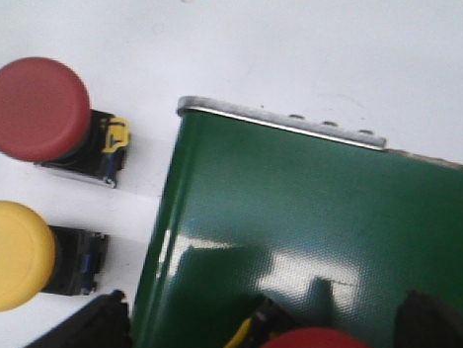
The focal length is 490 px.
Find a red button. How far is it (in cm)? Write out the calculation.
Pixel: (34, 110)
Edge pixels: (35, 57), (35, 161)
Size in pixels = 161 − 57 = 104 px
Real size ≈ 3.8 cm
Distance from the camera = focal length × real size ÷ size in pixels = 490 × 3.8 ÷ 104 = 17.9 cm
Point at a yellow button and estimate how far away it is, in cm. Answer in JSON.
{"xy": [1, 243], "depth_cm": 17.0}
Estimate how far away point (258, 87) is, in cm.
26.2
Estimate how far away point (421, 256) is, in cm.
18.5
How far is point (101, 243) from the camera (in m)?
0.24
